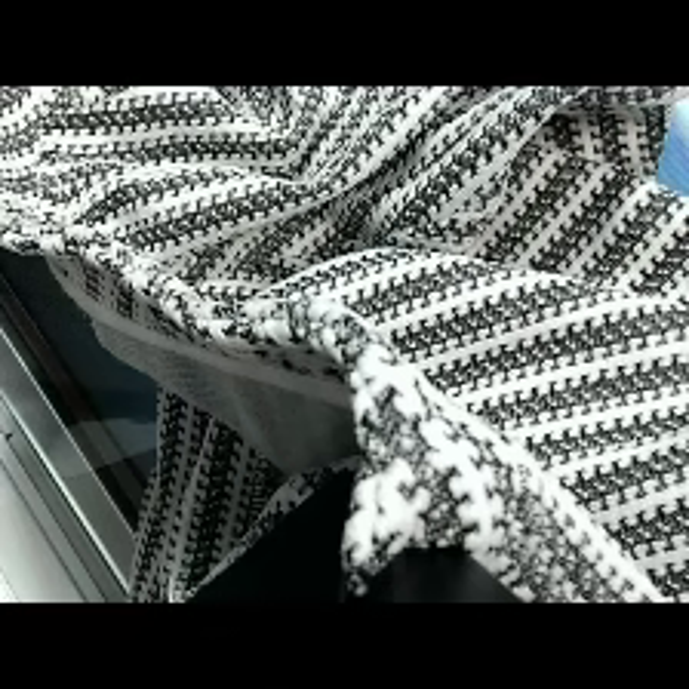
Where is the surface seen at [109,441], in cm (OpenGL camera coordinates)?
(-11.6, -3.5, -42.9)

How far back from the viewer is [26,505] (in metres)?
0.44

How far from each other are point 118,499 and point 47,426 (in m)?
0.07

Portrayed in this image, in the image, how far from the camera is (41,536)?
0.43 meters

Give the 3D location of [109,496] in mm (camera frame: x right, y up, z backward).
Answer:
(-113, -68, -419)

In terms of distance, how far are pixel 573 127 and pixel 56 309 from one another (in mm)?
325

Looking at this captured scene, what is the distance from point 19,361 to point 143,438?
10.1 centimetres

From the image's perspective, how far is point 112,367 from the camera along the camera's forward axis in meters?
0.44

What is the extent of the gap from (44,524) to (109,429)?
0.234 ft

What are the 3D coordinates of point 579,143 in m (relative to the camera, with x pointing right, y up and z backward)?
(0.107, 0.092, -0.270)

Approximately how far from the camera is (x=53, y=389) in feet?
1.46

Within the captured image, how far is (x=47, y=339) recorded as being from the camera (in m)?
0.45

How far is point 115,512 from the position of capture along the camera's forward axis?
0.42m

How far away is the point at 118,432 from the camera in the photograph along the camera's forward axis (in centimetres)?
42.9

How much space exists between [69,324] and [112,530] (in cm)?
13.5

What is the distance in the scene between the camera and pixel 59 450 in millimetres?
435

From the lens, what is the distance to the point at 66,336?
0.45 metres

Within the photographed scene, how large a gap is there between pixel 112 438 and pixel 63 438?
0.03 m
